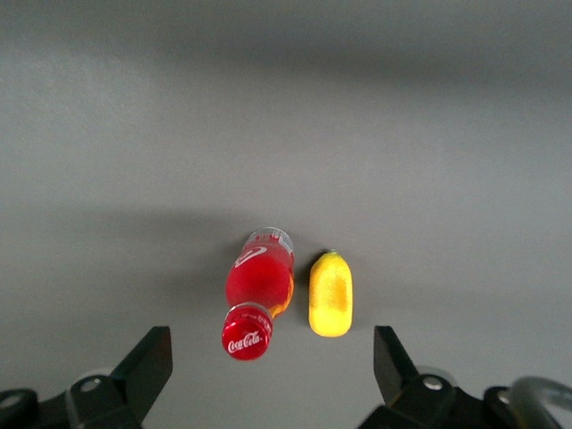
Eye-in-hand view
What's the range from the camera to the spot at column 73, row 361? (in mm)
384 millimeters.

The coke bottle @ column 257, row 292 is how far from the camera? (in mm)
237 millimeters.

Could you estimate how far the spot at column 482, row 305 is from the camera? (in mm)
375 millimeters.

Give me the range from the camera to the spot at column 458, row 345. (in mm)
382 millimeters.

What's the as-the-crow-flies distance from the coke bottle @ column 257, row 292 to the spot at column 73, row 238? (in mm)
243 millimeters.

